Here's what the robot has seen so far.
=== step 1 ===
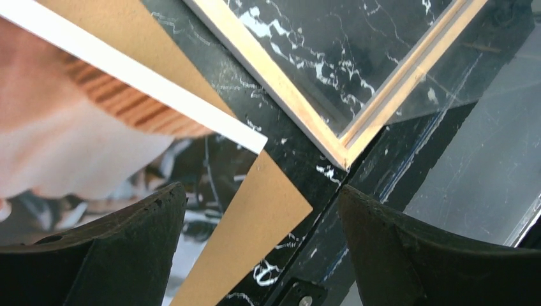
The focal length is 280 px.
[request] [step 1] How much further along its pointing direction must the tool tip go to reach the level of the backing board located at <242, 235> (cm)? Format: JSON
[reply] {"answer_cm": 3.1}
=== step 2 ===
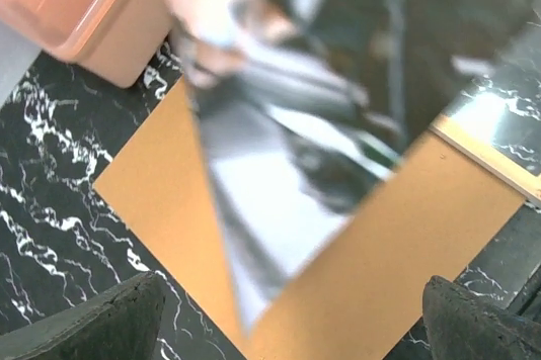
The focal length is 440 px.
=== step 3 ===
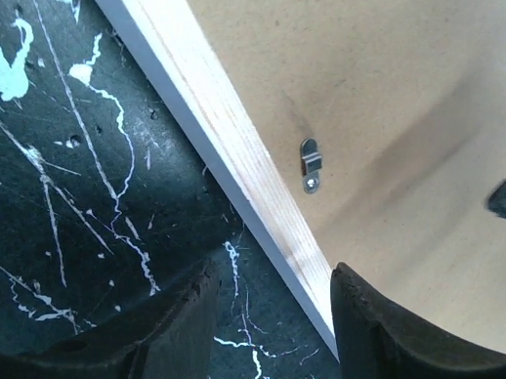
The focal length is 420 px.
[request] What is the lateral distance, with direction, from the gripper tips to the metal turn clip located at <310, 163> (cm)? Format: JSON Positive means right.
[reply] {"right_cm": 1.4}
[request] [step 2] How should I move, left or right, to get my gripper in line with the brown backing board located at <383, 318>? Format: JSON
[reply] {"answer": "right"}
